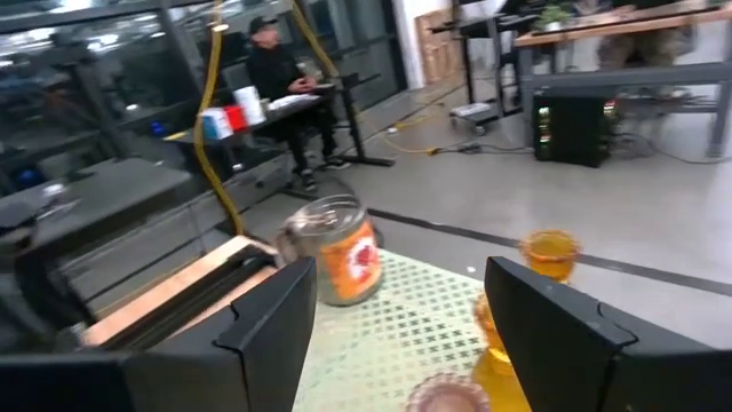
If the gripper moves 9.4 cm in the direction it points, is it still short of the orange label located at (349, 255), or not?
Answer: yes
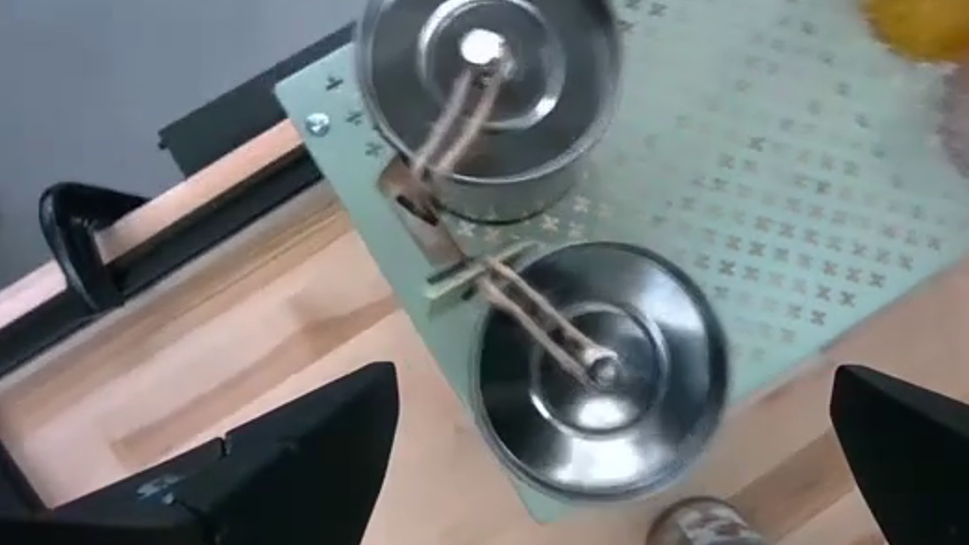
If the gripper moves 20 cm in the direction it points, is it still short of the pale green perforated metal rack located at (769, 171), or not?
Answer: no
